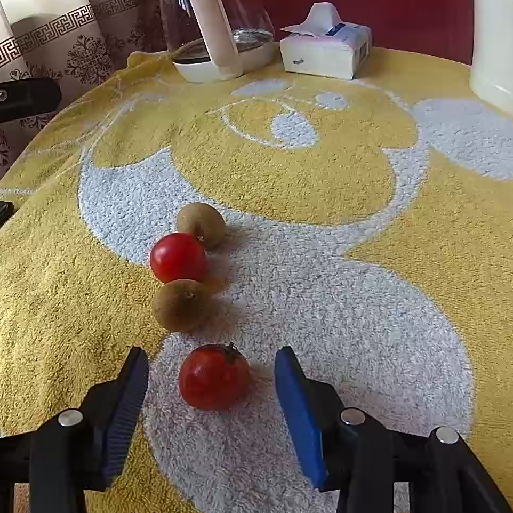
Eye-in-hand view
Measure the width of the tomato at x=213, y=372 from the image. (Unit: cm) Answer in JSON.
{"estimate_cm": 2.9}

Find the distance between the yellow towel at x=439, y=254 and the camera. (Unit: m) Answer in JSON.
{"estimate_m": 0.151}

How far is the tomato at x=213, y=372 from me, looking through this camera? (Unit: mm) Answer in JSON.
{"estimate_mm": 123}

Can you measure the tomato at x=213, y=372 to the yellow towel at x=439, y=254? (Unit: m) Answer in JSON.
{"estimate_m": 0.139}

